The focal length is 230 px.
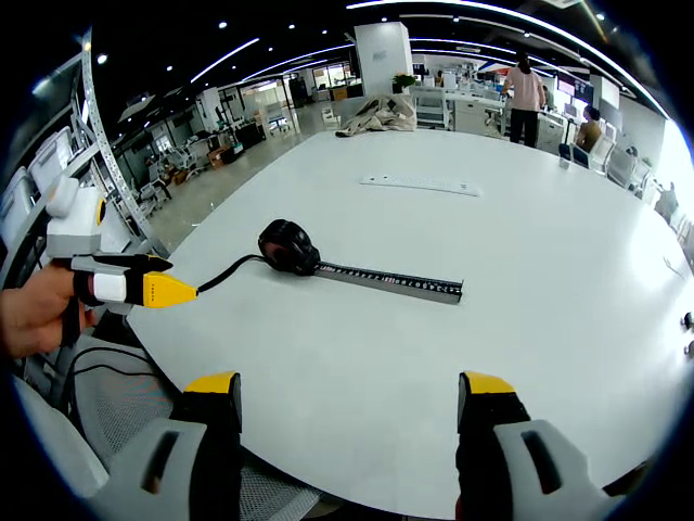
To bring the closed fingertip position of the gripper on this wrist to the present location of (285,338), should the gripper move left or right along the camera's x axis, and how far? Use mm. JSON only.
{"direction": "left", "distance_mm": 94}

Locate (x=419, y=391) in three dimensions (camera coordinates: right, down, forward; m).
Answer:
(0.075, 0.137, 0.223)

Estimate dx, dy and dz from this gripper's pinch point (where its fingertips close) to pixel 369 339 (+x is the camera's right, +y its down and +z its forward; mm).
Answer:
(18, 27, 152)

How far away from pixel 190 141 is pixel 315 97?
11.768 ft

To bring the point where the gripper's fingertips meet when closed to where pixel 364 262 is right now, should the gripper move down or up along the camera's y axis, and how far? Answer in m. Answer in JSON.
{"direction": "up", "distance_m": 0.072}

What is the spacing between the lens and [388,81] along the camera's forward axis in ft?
13.007

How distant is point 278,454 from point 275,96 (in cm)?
668.7

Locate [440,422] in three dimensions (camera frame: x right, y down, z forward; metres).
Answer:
(0.096, 0.166, 0.193)

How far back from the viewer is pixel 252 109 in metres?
4.233

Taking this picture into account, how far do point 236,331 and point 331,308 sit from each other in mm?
152

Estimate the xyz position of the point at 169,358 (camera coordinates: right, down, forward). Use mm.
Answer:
(-318, 158, 285)

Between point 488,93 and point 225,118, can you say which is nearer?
point 488,93

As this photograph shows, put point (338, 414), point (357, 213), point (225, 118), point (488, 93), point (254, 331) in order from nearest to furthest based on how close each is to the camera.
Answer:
point (338, 414)
point (254, 331)
point (357, 213)
point (488, 93)
point (225, 118)

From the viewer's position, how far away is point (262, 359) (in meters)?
0.275

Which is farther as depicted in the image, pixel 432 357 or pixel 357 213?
pixel 357 213

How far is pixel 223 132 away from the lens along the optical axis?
150.48 inches

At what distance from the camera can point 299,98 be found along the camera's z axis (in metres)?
5.066

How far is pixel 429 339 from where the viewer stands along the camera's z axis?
26.4cm

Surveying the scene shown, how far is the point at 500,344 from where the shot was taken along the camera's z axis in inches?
9.33

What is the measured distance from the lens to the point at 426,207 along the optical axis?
449 mm

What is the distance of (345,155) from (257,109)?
5528mm

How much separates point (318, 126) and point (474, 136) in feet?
14.295

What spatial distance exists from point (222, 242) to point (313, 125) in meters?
4.946

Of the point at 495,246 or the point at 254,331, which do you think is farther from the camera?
the point at 495,246

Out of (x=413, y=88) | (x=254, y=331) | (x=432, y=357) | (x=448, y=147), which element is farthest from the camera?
(x=413, y=88)

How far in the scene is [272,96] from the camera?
447.4cm

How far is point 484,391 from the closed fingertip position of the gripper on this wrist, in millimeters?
79
